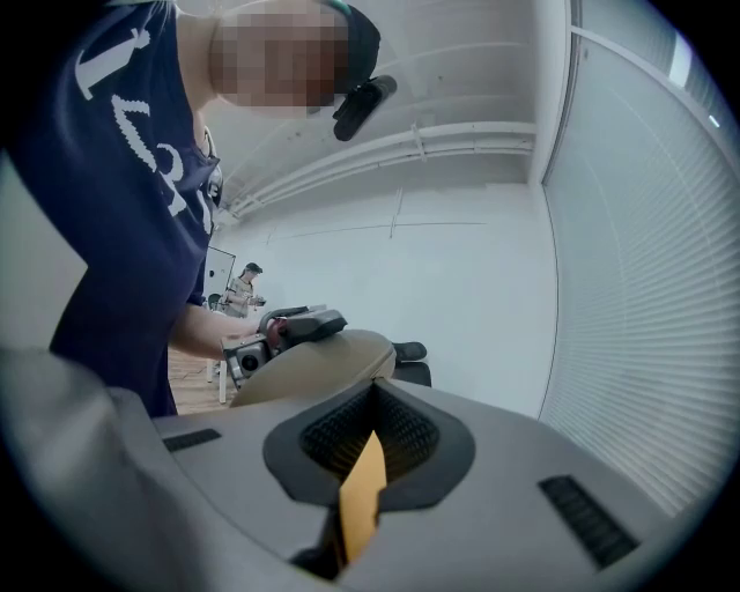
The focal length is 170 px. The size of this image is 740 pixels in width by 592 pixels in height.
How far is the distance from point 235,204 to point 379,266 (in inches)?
157.56

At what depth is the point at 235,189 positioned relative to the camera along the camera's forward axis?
3033 millimetres

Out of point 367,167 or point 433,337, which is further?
point 367,167

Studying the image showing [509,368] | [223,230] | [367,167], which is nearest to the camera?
[509,368]

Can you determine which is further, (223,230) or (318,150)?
(223,230)

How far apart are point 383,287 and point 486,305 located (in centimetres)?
91.0

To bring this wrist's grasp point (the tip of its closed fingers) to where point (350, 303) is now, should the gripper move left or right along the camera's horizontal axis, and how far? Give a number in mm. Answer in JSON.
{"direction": "left", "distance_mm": 240}

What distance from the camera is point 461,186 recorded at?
1551mm

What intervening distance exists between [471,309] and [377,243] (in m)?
1.13

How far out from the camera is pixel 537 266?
106.3cm

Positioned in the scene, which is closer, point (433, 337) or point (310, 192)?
point (433, 337)

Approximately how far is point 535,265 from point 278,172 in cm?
396.5

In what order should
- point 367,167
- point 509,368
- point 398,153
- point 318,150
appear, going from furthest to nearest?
point 318,150 > point 367,167 > point 398,153 > point 509,368

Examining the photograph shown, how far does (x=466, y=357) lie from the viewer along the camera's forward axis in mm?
1189

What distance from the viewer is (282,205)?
309.2 centimetres

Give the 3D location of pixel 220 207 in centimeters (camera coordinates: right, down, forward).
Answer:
(-383.7, -216.5, 323.3)

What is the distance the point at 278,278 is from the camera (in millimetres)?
2477

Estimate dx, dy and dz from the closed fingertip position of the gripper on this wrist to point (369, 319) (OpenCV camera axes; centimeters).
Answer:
(-4.5, 18.6, 154.4)

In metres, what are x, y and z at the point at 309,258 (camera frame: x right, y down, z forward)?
(-0.886, -0.490, 2.254)

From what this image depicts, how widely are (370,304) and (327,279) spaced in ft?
2.19

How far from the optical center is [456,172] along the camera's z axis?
1617 mm

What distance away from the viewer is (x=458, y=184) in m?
1.57

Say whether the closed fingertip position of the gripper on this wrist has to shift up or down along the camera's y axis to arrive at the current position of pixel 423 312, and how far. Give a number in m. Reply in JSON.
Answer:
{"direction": "down", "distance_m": 0.100}

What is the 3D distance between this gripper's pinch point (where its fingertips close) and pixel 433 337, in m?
1.37

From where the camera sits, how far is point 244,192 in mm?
3098

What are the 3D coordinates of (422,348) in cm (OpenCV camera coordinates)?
(36.9, 41.9, 129.9)

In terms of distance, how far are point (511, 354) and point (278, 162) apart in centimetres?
404.5
